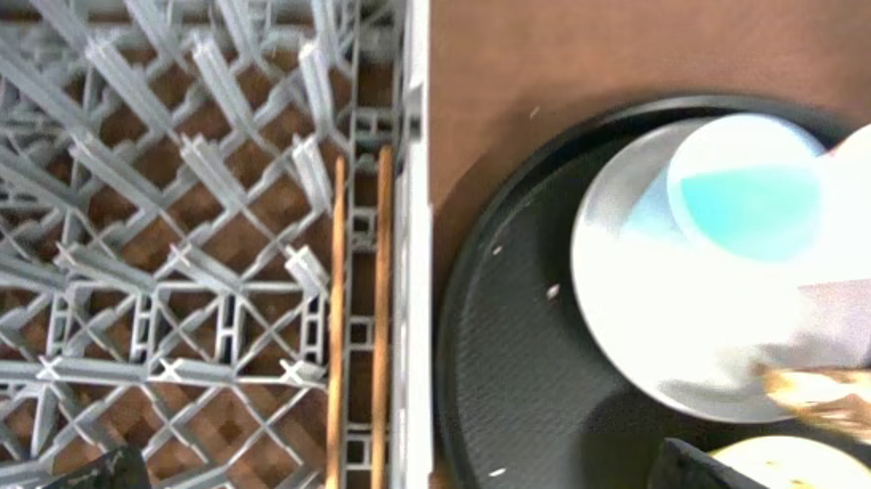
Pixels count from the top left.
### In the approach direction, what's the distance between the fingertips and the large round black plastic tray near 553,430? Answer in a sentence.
The forward offset of the large round black plastic tray near 553,430 from the gripper's fingertips along the approach axis is 0.168 meters.

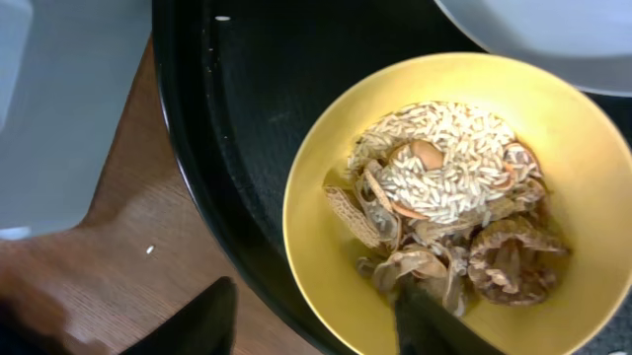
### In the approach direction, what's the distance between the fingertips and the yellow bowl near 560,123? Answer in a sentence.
The forward offset of the yellow bowl near 560,123 from the gripper's fingertips along the approach axis is 0.038 meters.

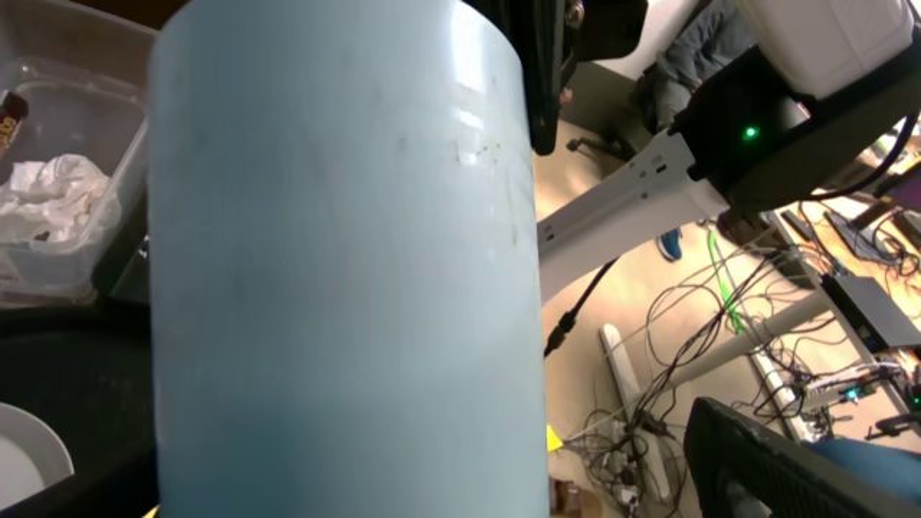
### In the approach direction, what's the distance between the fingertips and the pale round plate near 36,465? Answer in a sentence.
The forward offset of the pale round plate near 36,465 from the gripper's fingertips along the approach axis is 0.178 meters.

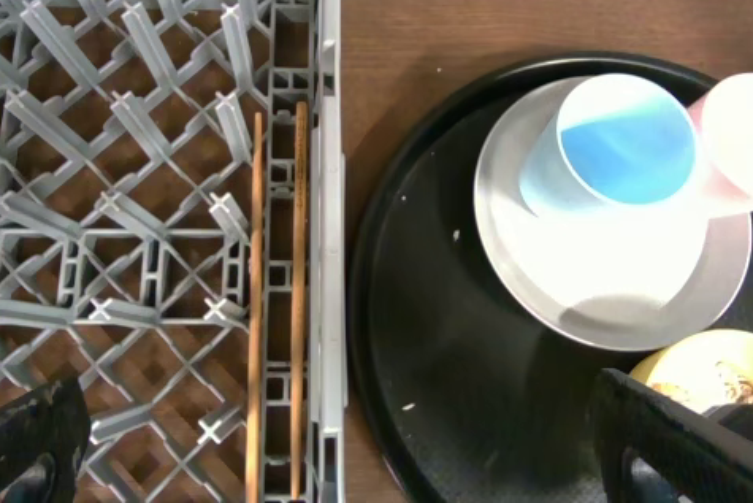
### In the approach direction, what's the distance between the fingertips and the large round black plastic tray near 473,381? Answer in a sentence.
The forward offset of the large round black plastic tray near 473,381 from the gripper's fingertips along the approach axis is 0.175 meters.

